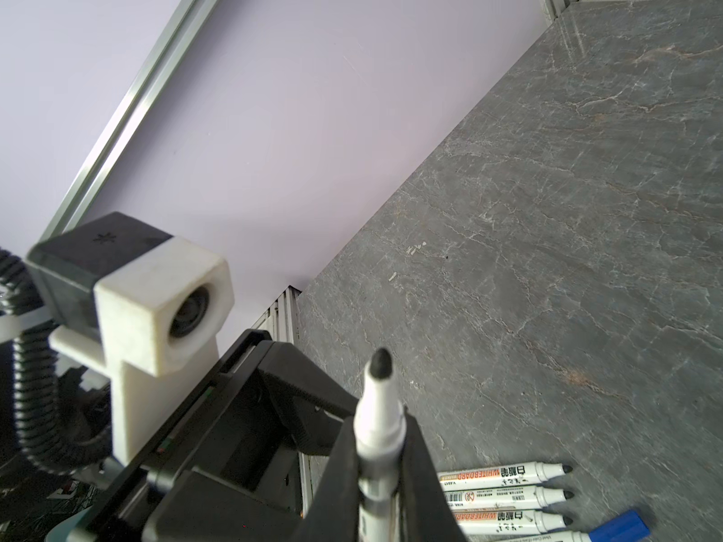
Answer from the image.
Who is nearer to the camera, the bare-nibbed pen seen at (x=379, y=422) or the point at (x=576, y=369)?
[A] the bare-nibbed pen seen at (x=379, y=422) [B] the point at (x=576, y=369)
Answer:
[A]
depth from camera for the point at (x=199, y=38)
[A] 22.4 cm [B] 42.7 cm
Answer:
[B]
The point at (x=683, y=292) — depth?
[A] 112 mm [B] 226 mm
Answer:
[B]
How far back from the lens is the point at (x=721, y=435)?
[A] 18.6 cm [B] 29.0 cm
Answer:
[A]
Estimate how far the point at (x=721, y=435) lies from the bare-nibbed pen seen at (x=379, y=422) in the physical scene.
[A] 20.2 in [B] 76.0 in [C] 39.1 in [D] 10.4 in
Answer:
[D]
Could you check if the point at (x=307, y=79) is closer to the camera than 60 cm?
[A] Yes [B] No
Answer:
[A]
